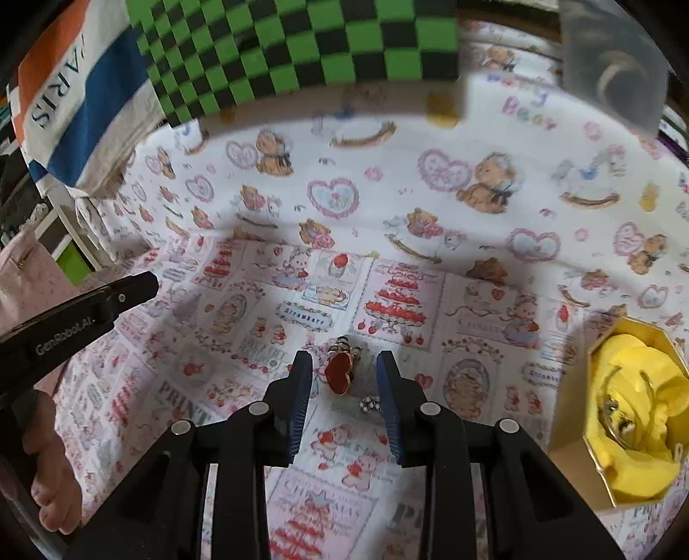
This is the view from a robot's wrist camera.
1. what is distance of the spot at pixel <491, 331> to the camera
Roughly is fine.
It's about 153mm away.
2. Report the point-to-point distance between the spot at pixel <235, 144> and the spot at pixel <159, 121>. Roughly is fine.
They're about 125mm apart.
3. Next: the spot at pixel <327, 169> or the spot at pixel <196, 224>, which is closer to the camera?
The spot at pixel <327, 169> is nearer.
